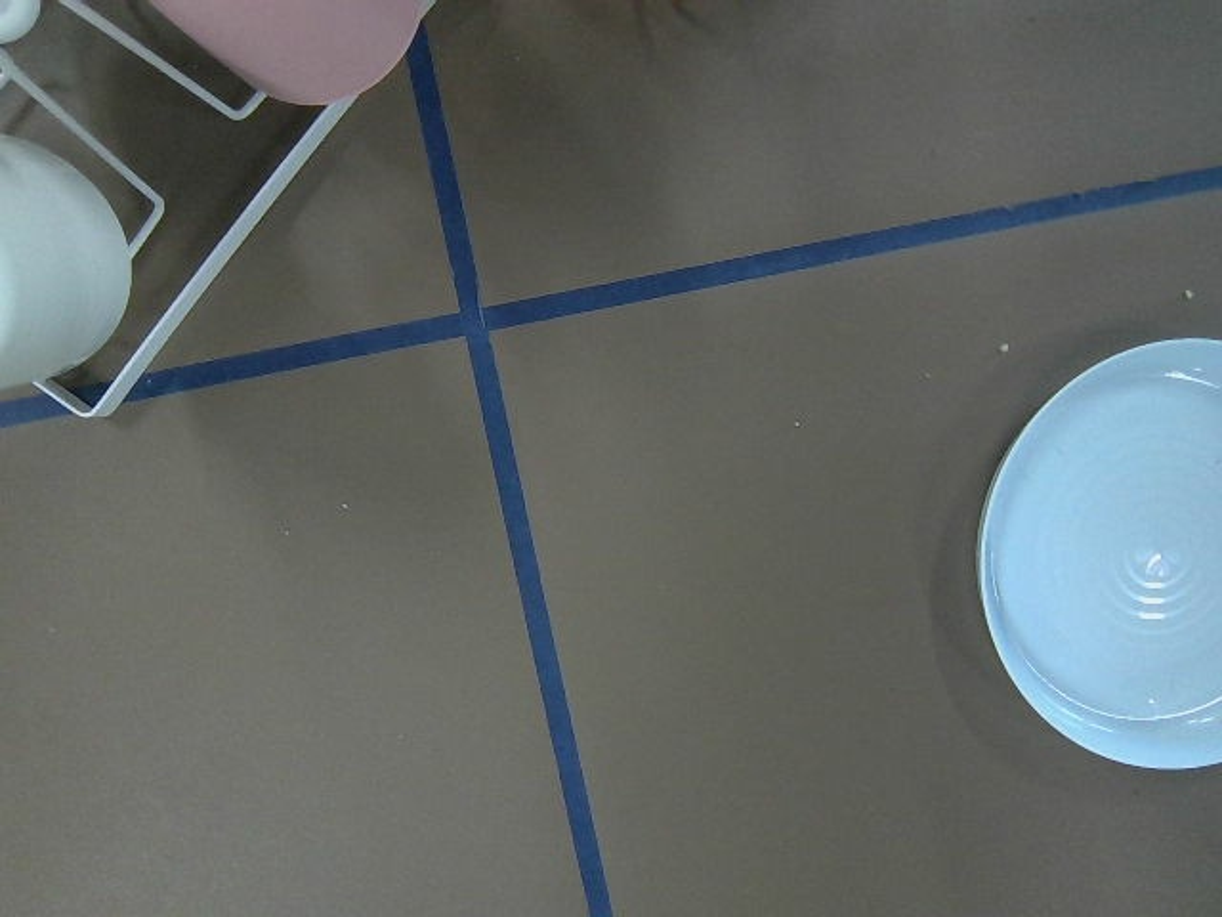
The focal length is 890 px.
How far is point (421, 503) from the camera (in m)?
0.362
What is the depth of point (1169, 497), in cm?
39.5
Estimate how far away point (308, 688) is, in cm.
36.2
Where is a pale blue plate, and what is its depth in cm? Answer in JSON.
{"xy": [1127, 554], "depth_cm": 39.5}
